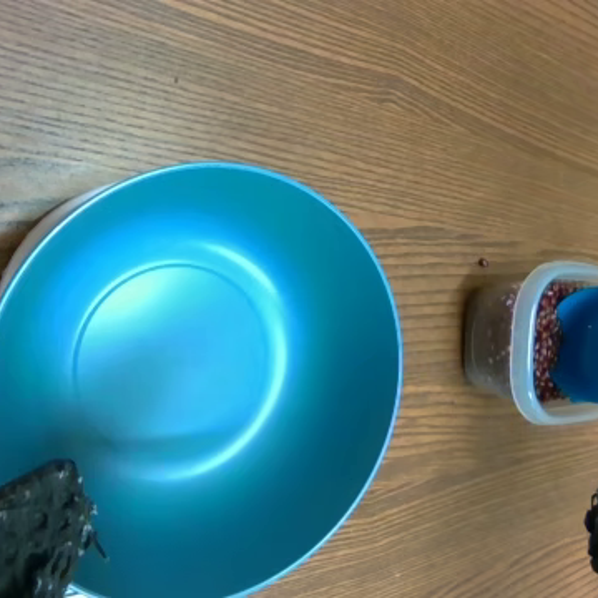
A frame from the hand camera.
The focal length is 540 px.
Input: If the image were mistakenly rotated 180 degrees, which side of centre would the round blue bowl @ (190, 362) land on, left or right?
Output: Right.
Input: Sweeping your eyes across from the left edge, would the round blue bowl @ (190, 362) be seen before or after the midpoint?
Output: Before.
